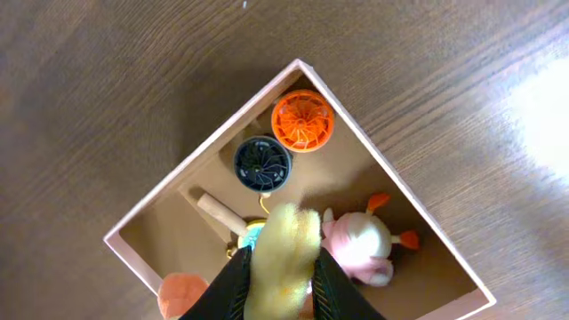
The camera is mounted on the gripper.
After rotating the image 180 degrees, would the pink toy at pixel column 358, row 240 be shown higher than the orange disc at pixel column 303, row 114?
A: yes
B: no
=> A
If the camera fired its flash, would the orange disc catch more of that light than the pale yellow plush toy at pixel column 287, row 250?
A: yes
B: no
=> B
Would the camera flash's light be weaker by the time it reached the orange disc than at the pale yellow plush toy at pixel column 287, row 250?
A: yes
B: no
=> A
